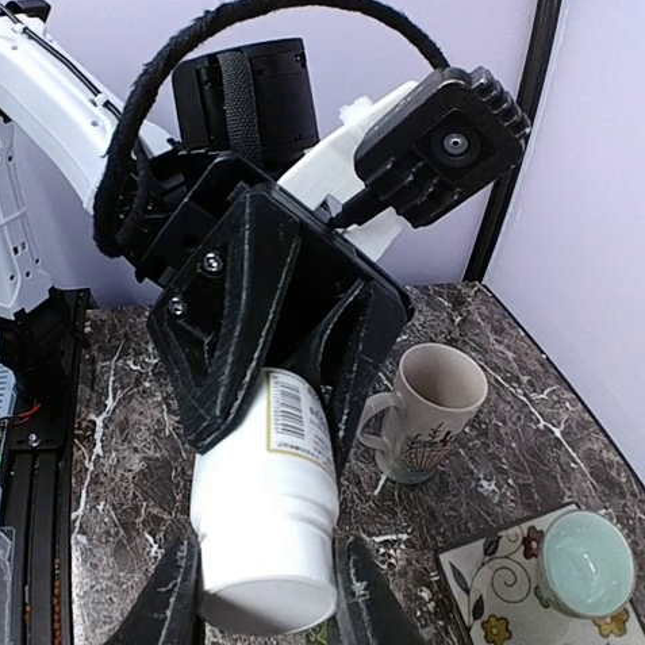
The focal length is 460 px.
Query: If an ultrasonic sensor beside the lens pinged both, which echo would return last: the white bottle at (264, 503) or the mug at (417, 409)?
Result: the mug
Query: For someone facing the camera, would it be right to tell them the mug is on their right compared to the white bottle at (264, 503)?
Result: no
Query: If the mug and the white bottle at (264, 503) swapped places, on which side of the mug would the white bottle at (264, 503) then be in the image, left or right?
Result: right
